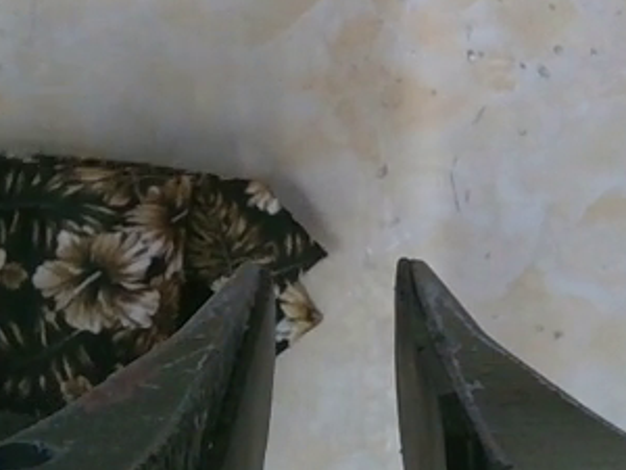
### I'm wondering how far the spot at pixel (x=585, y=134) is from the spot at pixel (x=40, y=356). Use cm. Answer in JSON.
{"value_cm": 16.0}

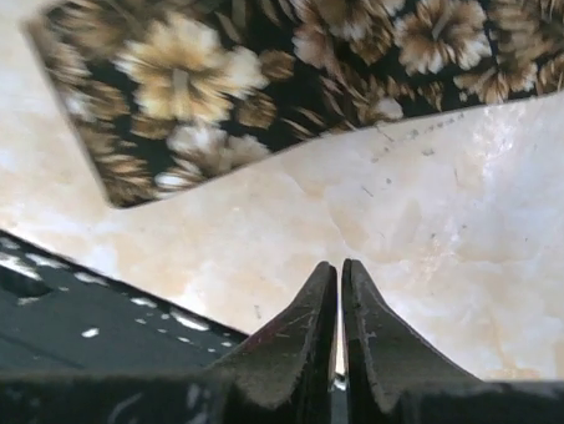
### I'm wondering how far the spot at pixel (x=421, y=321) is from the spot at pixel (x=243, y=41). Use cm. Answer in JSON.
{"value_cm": 12.1}

